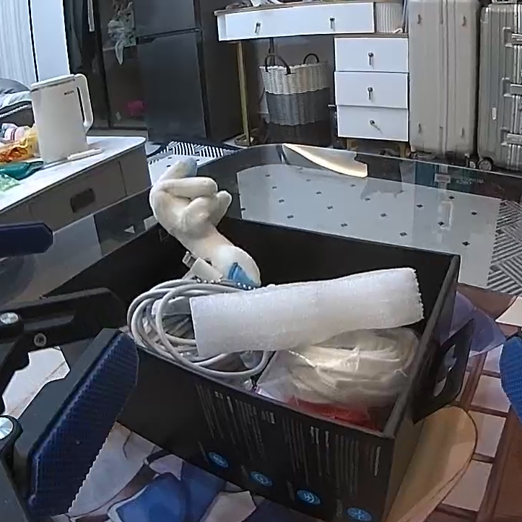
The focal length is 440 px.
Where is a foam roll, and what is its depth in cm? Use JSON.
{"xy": [299, 312], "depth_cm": 16.4}
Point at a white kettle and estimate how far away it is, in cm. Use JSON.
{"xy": [63, 110], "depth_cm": 101.6}
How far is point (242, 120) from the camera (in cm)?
250.4
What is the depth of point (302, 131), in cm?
216.3
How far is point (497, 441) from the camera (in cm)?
18.5
